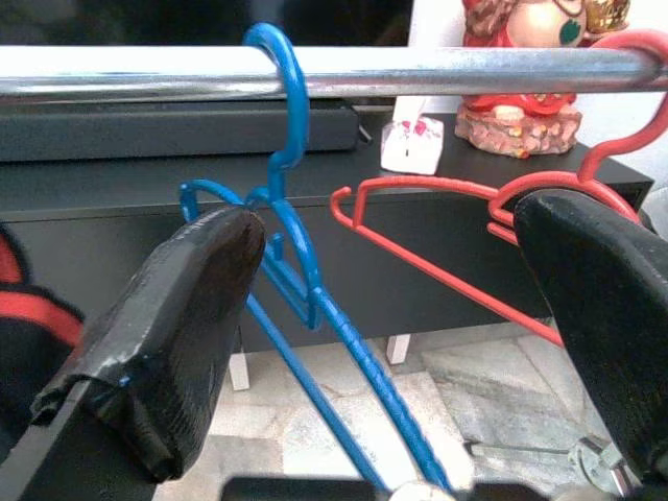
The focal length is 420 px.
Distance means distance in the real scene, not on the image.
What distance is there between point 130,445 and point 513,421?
108.7cm

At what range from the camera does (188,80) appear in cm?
14.5

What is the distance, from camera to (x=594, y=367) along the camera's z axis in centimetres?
7.7

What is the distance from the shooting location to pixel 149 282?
0.213ft

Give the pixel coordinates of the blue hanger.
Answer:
(297, 282)

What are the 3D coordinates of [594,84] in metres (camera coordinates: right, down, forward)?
(0.113, -0.070, 0.180)

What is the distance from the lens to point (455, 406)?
3.296ft

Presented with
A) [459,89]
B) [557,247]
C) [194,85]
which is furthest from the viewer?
[459,89]

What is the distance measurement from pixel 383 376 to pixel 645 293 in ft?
0.248

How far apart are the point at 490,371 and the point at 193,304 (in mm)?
1165

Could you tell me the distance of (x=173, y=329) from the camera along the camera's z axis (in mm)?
60

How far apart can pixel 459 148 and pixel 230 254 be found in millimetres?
831

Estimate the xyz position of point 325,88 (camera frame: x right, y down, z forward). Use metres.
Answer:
(-0.003, -0.059, 0.156)

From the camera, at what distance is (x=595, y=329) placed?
0.076m

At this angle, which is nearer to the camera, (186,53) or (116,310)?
(116,310)

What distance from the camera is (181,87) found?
5.73 inches

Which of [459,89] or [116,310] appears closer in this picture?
[116,310]

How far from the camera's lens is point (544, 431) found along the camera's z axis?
0.957m
